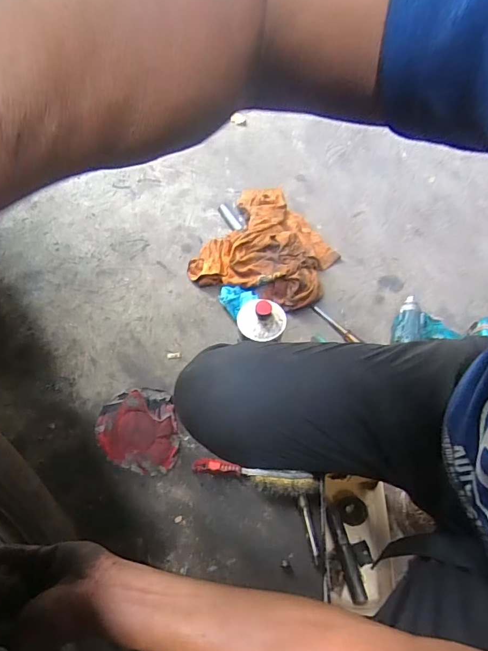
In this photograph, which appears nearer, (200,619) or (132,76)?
(132,76)

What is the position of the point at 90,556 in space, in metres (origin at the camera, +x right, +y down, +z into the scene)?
(-0.132, 0.197, 0.310)

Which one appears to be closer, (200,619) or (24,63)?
(24,63)

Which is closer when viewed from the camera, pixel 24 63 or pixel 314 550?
pixel 24 63

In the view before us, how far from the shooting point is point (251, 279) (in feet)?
3.091

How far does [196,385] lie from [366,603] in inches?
21.02

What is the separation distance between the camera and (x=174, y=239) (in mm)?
1060

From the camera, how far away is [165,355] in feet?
2.902

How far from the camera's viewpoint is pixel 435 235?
1.124 m

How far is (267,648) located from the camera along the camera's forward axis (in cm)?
25.4

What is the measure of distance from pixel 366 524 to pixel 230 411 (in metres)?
0.480

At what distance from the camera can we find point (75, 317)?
0.920 metres

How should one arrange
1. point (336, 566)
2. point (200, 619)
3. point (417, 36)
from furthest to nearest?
1. point (336, 566)
2. point (200, 619)
3. point (417, 36)

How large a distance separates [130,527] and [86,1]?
2.399ft

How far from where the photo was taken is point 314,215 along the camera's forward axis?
1.128 meters

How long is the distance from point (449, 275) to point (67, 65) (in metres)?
1.026

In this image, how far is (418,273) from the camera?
103.8 centimetres

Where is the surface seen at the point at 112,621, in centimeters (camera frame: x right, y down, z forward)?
(-10.2, 23.0, 27.5)

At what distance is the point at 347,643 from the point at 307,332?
71.3 cm

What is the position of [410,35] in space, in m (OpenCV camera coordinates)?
(0.072, -0.125, 0.209)

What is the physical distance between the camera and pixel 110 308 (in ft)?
3.103

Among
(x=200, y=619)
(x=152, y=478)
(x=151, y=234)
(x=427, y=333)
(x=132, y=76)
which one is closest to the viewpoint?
(x=132, y=76)

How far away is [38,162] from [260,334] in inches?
22.79
